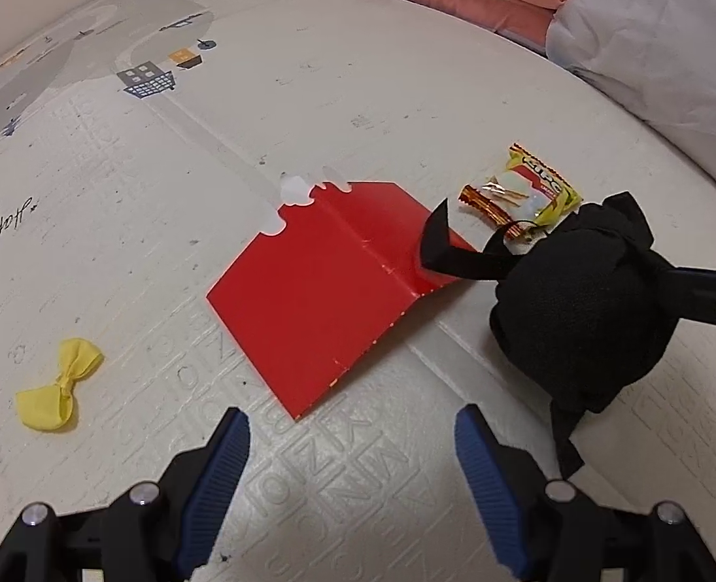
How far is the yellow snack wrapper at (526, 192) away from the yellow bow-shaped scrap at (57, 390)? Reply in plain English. Around 310 millimeters, point to point.
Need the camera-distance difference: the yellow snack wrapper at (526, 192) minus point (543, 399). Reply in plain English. Just about 45 millimeters.
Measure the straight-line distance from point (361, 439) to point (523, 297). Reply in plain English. They're about 98 millimeters apart.
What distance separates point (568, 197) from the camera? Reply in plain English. Roughly 251 millimeters from the viewpoint.
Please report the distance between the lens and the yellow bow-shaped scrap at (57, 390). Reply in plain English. Maybe 179 millimeters.
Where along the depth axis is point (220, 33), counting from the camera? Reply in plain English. 420 millimeters, roughly.
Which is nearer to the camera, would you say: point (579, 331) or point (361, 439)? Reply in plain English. Point (579, 331) is closer to the camera.
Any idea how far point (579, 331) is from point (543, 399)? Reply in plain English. Around 63 millimeters.
